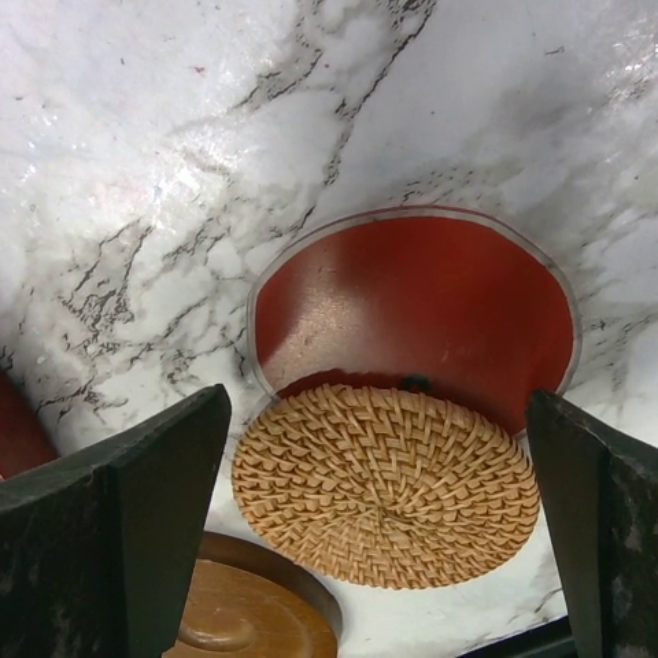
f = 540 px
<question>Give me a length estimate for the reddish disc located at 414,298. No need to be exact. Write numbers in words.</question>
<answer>Eight centimetres.</answer>
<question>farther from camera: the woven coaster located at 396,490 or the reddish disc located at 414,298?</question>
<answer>The woven coaster.</answer>
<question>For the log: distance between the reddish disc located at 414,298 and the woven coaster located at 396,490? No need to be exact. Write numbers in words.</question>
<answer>Seven centimetres.</answer>
